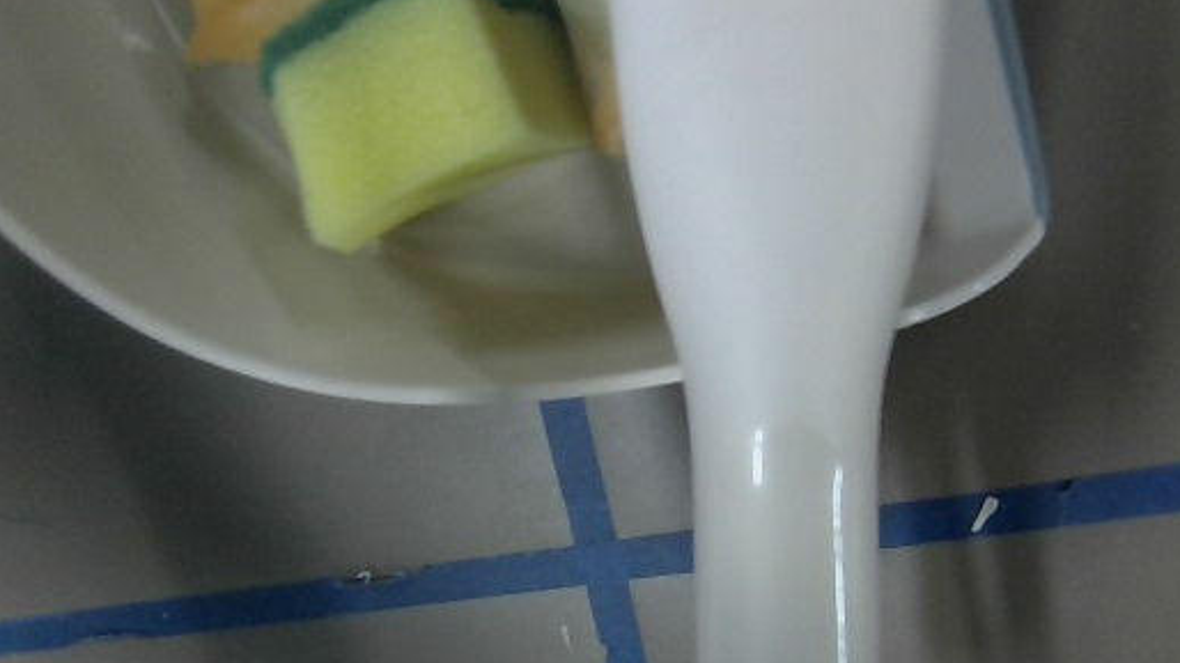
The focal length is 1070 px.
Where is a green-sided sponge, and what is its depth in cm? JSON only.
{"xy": [423, 83], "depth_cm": 14.6}
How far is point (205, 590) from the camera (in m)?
0.258
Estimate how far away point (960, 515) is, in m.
0.219
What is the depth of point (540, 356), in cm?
18.5
